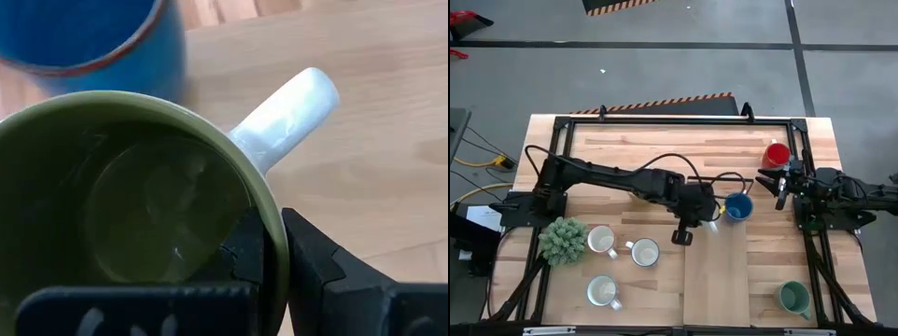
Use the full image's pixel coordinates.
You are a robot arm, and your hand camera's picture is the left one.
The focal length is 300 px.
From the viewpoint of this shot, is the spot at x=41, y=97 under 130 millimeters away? no
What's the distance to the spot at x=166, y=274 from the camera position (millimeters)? 131 millimeters
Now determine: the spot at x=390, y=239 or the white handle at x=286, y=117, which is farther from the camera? the spot at x=390, y=239
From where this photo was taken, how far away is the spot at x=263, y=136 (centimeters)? 10.8 centimeters
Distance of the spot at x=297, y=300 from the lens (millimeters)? 74 millimeters
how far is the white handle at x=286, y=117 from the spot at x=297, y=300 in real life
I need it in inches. 2.4 inches
